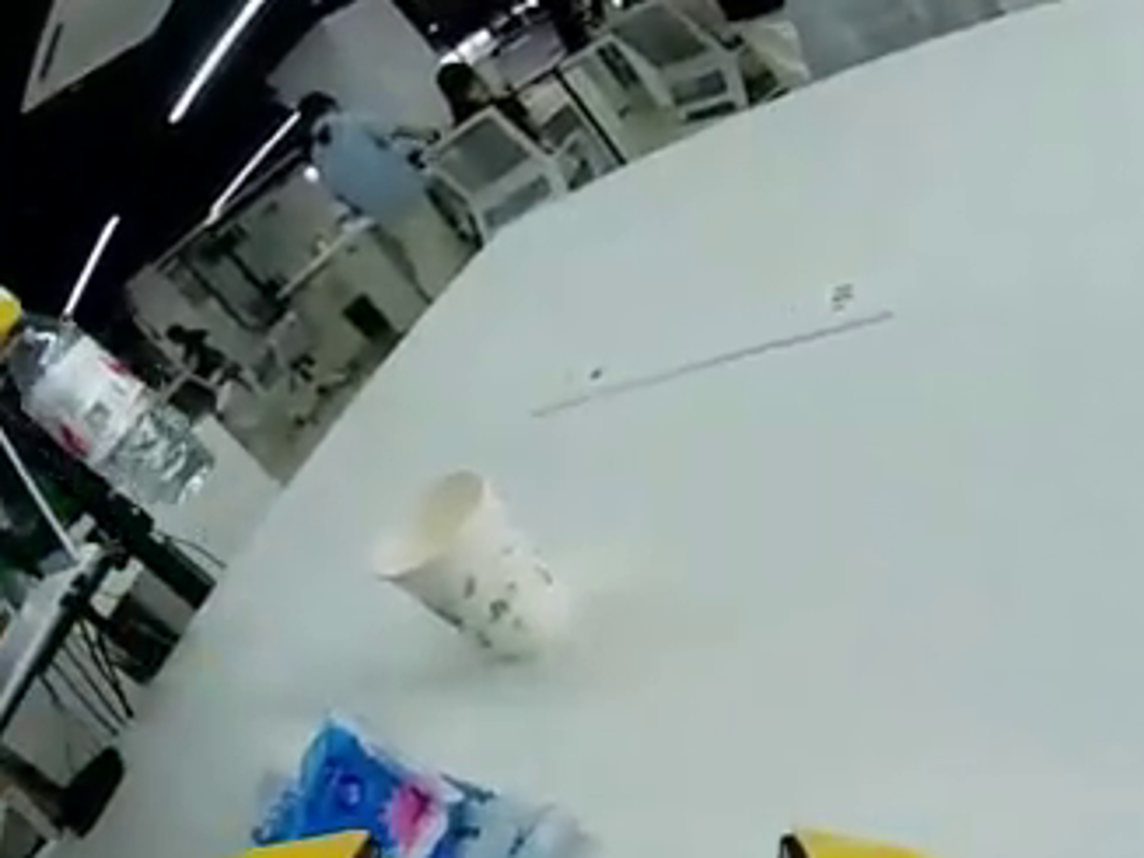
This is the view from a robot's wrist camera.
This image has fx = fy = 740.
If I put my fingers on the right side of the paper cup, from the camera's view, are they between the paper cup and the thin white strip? yes
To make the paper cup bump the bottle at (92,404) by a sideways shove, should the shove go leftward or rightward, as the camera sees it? leftward
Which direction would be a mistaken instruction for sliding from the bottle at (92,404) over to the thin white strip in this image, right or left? left
